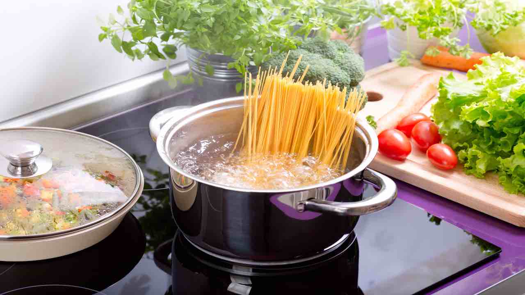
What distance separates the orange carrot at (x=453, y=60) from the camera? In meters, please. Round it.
1.47 m

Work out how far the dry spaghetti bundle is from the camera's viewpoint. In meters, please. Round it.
1.06 m

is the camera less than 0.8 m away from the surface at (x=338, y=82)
No

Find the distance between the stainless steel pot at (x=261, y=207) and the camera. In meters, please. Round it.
0.92 m

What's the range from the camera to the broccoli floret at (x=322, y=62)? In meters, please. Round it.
1.23 m

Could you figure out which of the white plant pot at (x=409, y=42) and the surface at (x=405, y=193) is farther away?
The white plant pot at (x=409, y=42)

